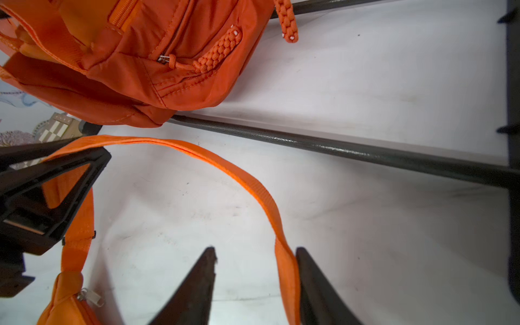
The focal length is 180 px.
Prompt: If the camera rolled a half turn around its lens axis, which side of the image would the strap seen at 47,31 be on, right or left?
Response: right

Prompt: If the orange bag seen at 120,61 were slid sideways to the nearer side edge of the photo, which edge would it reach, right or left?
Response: left

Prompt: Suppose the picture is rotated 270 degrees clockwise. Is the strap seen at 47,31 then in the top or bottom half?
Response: bottom

